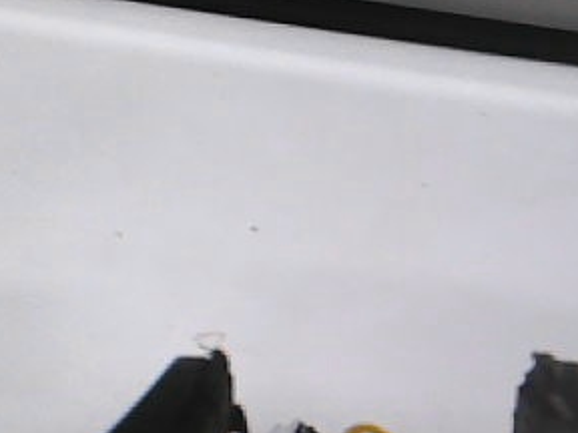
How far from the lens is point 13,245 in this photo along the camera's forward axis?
32.5 centimetres

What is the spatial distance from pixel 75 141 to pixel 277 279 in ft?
0.270

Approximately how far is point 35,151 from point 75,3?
57 millimetres

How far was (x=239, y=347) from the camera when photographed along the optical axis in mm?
320

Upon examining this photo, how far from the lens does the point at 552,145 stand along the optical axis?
35.0cm

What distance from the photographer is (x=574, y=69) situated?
361 mm

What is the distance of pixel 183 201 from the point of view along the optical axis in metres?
0.333

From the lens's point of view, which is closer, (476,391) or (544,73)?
(476,391)

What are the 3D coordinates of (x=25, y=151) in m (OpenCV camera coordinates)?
(-0.087, -0.022, 0.335)

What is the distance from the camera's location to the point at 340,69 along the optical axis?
353mm

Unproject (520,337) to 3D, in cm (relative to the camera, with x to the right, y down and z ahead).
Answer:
(7.8, 4.1, 32.8)

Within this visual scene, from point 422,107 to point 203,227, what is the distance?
9.0cm

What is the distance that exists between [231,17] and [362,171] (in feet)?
0.244

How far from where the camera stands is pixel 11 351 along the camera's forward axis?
316 millimetres

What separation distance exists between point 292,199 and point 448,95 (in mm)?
70

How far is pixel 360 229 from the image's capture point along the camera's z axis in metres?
0.335

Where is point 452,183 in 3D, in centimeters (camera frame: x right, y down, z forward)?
(5.8, -1.2, 34.3)

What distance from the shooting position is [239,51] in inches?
13.85

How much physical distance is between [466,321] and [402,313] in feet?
0.072
